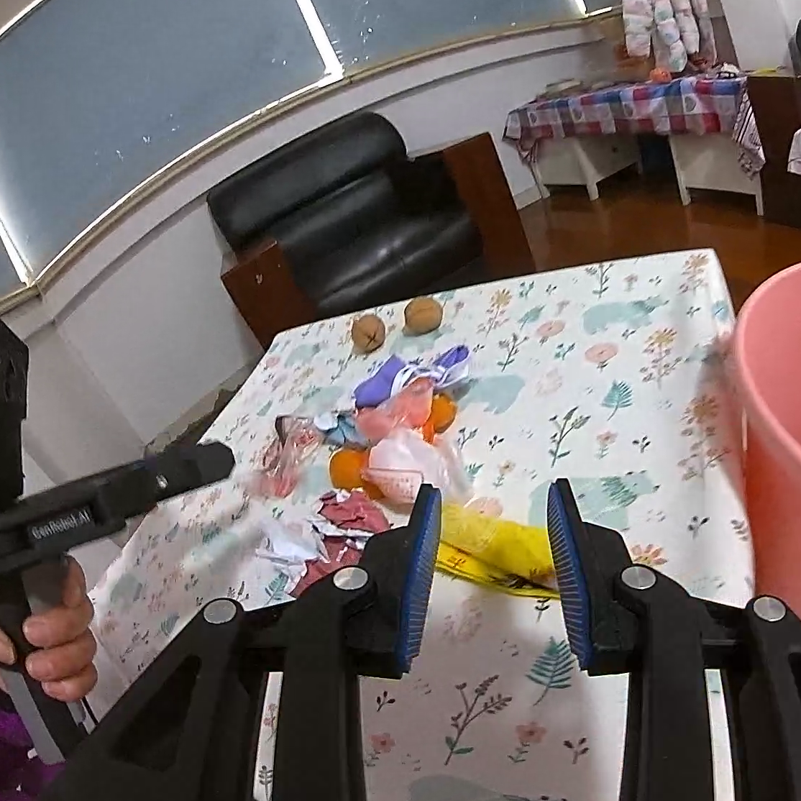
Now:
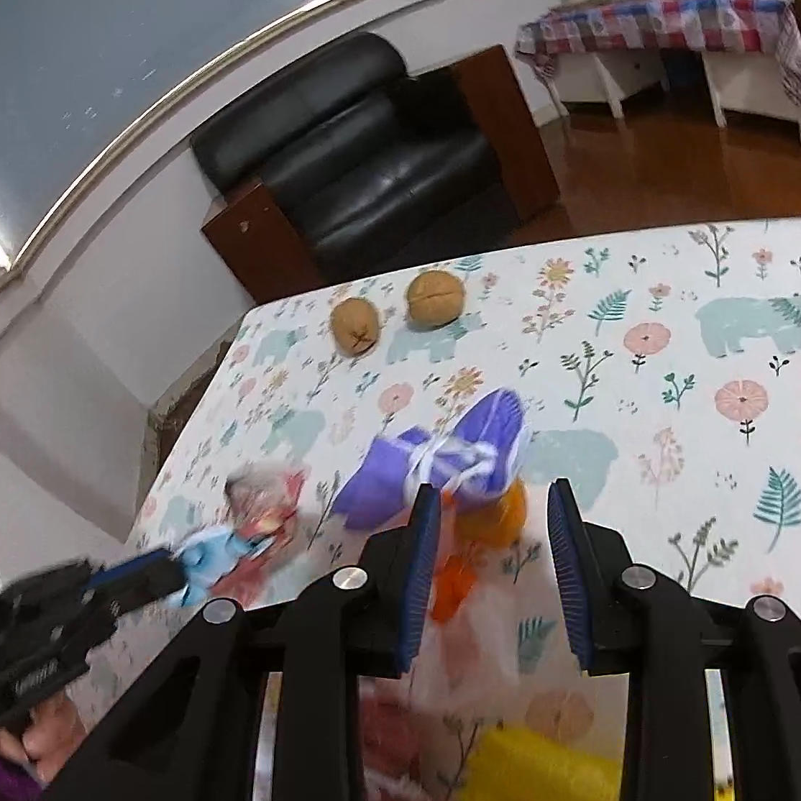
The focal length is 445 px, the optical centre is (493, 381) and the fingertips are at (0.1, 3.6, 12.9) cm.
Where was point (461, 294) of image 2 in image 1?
[441, 312]
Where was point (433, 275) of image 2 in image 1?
[422, 300]
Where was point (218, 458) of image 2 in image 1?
[256, 424]
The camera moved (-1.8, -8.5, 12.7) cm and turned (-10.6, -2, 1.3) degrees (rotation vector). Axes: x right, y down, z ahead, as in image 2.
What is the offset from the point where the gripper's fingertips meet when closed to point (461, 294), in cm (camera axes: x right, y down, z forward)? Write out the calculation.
In image 1: (441, 312)
Lens distortion: small
Corrected for the turn = (441, 312) rotated by (10.6, 2, -1.3) degrees = (452, 226)
Disparity in y = 226 − 294 = -68 px
Pixels from centre = 226 − 381 = -155 px
Depth = (focal length × move down − pixels from centre × move ahead) ÷ disparity = (445 × (-8.5) − (-155) × 12.7) ÷ (-68) = (-3782.5 − (-1968.5)) ÷ (-68) = -1814 ÷ (-68) = 26.7 cm
Right of the camera = (x − centre x) × depth ÷ focal length = (461 − 493) × 26.7 ÷ 445 = -1.9 cm
Down from the camera = (y − centre y) × depth ÷ focal length = (294 − 381) × 26.7 ÷ 445 = -5.2 cm
From the fingertips = (right, down, depth) − fingertips = (-1.9, -5.2, 26.7) − (0.1, 3.6, 12.9) = (-2.0, -8.8, 13.8) cm
Between the fingers? no
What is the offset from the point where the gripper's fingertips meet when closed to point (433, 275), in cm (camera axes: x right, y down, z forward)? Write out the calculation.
In image 1: (422, 300)
Lens distortion: small
Corrected for the turn = (422, 300) rotated by (10.6, 2, -1.3) degrees = (432, 213)
Disparity in y = 213 − 275 = -62 px
Pixels from centre = 213 − 381 = -168 px
Depth = (focal length × move down − pixels from centre × move ahead) ÷ disparity = (445 × (-8.5) − (-168) × 12.7) ÷ (-62) = (-3782.5 − (-2133.6)) ÷ (-62) = -1648.9 ÷ (-62) = 26.6 cm
Right of the camera ≈ -3.7 cm
Down from the camera ≈ -6.5 cm
From the fingertips = (right, down, depth) − fingertips = (-3.7, -6.5, 26.6) − (0.1, 3.6, 12.9) = (-3.8, -10.1, 13.7) cm
Between the fingers? no
